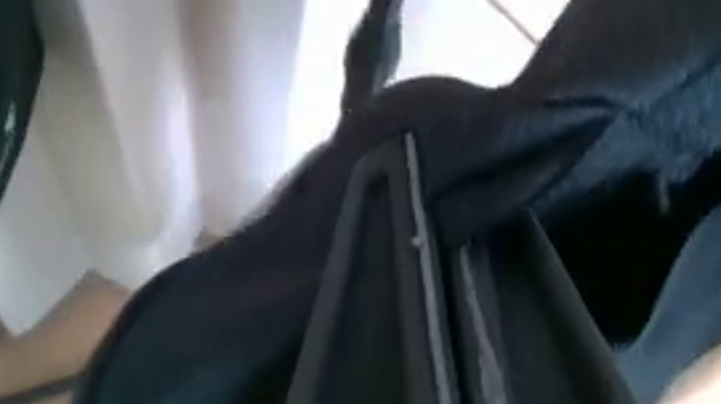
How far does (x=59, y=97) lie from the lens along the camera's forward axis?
803mm

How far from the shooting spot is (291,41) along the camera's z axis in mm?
796

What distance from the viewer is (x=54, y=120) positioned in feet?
2.808

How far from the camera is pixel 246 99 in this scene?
92.2 centimetres

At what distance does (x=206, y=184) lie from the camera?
114.4cm

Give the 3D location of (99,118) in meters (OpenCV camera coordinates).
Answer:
(-0.243, -0.079, 0.808)

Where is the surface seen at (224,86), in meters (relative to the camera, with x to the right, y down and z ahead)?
(-0.144, -0.124, 0.923)

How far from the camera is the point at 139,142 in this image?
2.920 ft

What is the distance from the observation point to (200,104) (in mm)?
978

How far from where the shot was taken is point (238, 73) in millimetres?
888

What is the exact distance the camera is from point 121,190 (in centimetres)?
94.3
